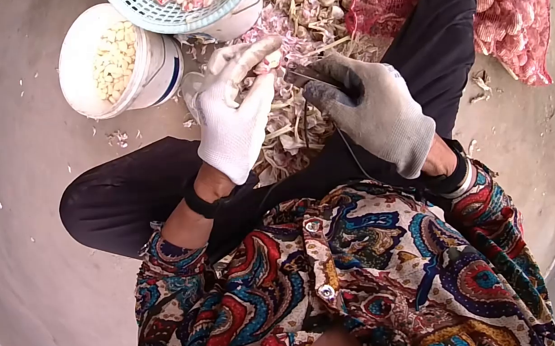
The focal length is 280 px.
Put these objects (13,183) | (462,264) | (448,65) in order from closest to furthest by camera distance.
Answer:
(462,264) → (448,65) → (13,183)

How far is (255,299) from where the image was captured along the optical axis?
0.259 meters

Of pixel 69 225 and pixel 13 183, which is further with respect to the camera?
pixel 13 183

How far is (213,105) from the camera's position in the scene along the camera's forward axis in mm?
251

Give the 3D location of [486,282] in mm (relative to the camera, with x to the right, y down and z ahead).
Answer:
(175, 101, 172)

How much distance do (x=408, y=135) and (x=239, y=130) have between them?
0.158 metres

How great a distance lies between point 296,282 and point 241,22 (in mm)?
614

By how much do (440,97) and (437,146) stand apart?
261 mm

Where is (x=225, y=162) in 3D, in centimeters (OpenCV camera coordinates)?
(-5.2, -1.0, 27.3)

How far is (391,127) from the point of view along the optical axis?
230 millimetres

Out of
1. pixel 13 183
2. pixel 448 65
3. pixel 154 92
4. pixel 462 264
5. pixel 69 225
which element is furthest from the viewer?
pixel 13 183

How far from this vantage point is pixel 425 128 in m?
0.230

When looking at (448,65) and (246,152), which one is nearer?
(246,152)

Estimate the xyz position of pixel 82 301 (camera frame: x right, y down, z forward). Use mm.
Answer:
(-906, 672, 991)

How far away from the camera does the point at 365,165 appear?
0.450 m

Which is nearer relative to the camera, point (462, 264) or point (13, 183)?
point (462, 264)

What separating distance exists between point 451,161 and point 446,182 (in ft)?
0.082

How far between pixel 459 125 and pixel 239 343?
2.567 feet

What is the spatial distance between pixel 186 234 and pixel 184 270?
0.208 ft

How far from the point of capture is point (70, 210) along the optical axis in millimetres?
350

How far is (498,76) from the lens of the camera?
0.624 meters

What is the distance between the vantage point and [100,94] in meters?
0.614

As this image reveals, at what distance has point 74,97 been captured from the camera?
0.517m
